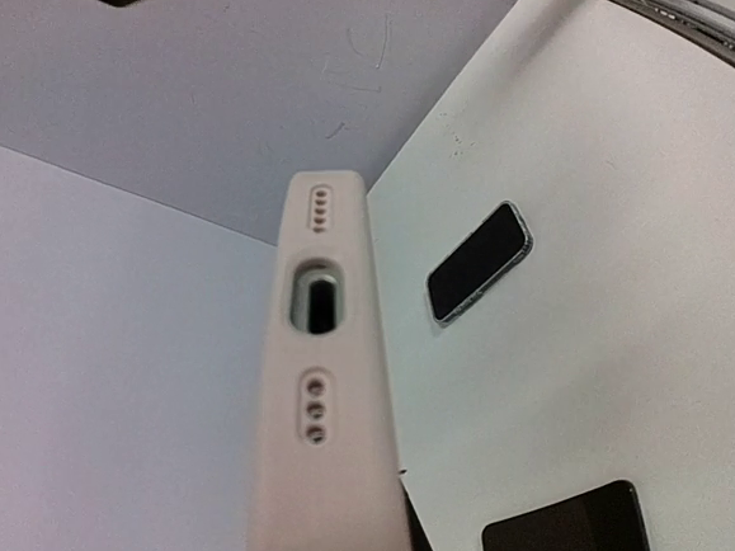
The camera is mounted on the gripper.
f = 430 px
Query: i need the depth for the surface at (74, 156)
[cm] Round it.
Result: 71 cm
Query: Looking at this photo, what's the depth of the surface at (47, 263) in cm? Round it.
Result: 58 cm
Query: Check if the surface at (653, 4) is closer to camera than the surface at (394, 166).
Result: yes
